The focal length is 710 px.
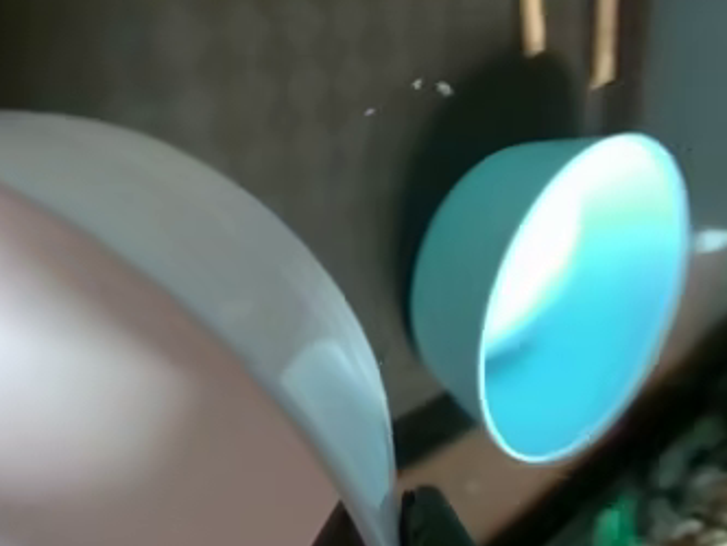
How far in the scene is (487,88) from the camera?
0.244m

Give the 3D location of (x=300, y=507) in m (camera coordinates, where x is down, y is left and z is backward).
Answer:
(0.042, 0.011, -0.126)

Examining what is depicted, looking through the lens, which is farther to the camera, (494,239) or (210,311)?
(494,239)

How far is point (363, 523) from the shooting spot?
0.071m

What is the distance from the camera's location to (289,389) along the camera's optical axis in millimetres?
73

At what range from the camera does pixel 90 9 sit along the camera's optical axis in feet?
0.521

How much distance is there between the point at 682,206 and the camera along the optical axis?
0.264 m

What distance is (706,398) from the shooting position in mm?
417

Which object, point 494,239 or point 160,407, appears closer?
point 160,407

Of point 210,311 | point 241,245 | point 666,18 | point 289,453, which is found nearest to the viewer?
point 210,311

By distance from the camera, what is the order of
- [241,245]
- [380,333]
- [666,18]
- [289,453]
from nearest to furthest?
1. [241,245]
2. [289,453]
3. [380,333]
4. [666,18]

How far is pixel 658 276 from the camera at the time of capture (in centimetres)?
27.9

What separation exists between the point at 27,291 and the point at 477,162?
16.5cm

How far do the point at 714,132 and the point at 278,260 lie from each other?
0.265 meters

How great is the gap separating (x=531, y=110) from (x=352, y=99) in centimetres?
8.3

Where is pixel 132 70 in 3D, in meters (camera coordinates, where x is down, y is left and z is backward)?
(-0.048, 0.054, -0.168)

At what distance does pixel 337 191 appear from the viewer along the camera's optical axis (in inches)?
8.52

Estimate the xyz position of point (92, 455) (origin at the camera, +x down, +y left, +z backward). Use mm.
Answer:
(35, 52, -137)

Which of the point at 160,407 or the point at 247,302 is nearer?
the point at 247,302

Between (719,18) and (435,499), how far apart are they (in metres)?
0.272

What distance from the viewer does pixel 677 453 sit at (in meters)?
0.400

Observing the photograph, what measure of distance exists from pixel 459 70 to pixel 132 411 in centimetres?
15.5

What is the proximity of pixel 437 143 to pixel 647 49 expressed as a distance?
0.124 meters
